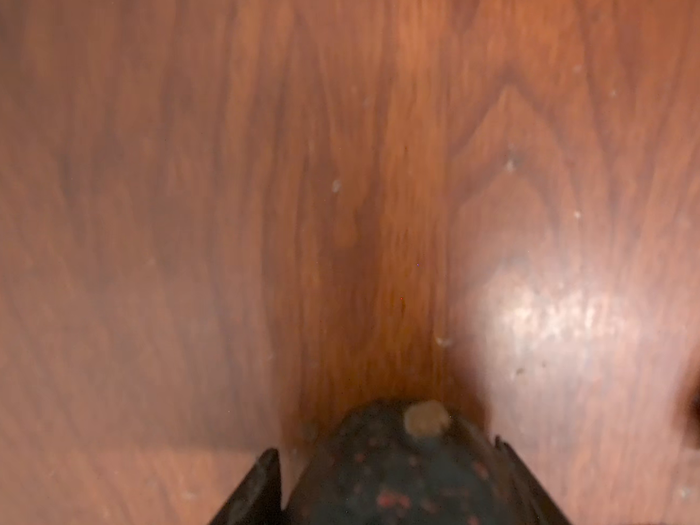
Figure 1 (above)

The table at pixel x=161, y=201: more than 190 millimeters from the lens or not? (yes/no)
No.
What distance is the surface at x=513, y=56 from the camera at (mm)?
Roughly 67 millimeters.
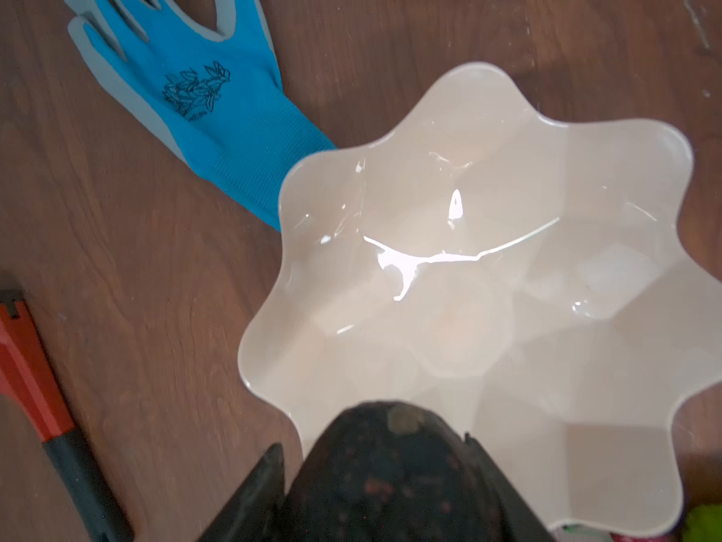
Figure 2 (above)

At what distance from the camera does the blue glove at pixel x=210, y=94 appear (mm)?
Roughly 218 millimeters.
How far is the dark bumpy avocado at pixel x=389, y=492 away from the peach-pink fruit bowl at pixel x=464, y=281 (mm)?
Roughly 167 millimeters.
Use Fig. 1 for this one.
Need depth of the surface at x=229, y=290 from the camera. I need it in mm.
Roughly 90 millimeters.
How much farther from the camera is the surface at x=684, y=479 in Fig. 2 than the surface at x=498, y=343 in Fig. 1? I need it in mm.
122 millimeters.
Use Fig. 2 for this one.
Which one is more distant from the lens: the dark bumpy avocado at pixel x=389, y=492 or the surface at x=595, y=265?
The surface at x=595, y=265.
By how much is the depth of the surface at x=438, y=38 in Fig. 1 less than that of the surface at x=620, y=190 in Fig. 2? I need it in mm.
96 millimeters.
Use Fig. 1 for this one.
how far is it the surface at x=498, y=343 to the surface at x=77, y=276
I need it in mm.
Roughly 103 millimeters.
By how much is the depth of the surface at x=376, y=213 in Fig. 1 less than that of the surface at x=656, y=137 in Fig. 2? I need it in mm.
64 millimeters.
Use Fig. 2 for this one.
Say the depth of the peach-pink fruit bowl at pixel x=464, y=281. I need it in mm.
Roughly 211 millimeters.
